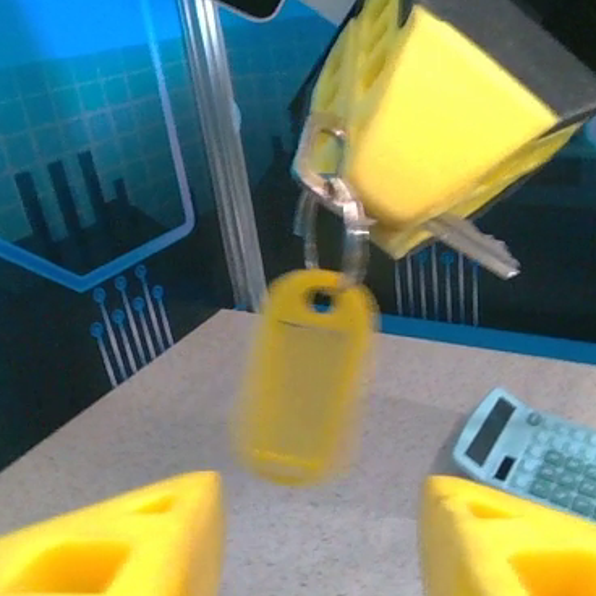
If a text caption were centered exactly between the key at (475, 246) and the yellow tag at (303, 378), on which side of the caption would the key at (475, 246) be: right or left?
A: left
B: right

B: right

If I exchange the positions of the yellow tag at (303, 378) and the key at (475, 246), which way does the key at (475, 246) travel in this photo, left or right?
A: left
B: right

A: left

